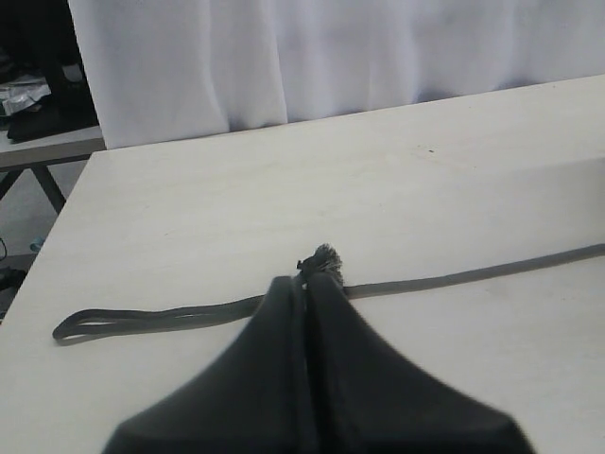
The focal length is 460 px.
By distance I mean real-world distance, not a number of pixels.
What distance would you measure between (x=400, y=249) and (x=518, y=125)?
0.29 metres

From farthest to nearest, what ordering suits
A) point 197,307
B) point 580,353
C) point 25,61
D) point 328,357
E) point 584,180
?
point 25,61 > point 584,180 > point 197,307 > point 580,353 > point 328,357

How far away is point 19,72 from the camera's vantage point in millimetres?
1143

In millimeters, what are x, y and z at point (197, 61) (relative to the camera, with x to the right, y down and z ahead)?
(-132, -183, 595)

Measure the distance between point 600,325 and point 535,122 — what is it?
0.33m

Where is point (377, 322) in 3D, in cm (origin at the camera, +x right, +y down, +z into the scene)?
(5.8, 8.7, 34.8)

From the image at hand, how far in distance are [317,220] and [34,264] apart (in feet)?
0.90

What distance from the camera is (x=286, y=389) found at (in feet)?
0.22

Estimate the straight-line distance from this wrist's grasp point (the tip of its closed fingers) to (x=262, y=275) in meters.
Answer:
0.29

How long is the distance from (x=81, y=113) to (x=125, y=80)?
21.1 cm

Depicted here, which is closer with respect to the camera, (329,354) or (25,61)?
(329,354)

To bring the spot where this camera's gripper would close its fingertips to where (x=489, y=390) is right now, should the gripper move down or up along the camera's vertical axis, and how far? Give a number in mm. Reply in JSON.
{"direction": "down", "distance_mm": 83}

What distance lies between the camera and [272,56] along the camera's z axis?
0.60 metres

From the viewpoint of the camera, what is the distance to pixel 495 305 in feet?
1.15

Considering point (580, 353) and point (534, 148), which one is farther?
point (534, 148)

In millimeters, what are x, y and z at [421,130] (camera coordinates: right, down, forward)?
(156, -97, 601)

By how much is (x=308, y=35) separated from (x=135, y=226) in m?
0.32

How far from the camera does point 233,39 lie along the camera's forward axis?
1.913ft

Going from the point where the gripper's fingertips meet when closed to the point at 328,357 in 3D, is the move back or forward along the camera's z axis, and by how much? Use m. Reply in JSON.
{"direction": "back", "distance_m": 0.044}

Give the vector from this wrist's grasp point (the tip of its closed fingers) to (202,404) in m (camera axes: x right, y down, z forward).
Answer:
(-0.015, -0.006, -0.058)

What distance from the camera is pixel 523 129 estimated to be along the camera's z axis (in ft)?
1.88

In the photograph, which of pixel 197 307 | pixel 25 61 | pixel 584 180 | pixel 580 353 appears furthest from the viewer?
pixel 25 61

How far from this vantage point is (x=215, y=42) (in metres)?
0.58

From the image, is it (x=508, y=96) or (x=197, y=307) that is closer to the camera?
(x=197, y=307)

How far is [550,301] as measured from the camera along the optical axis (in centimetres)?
34.8

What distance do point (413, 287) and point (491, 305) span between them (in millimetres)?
58

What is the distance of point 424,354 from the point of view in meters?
0.32
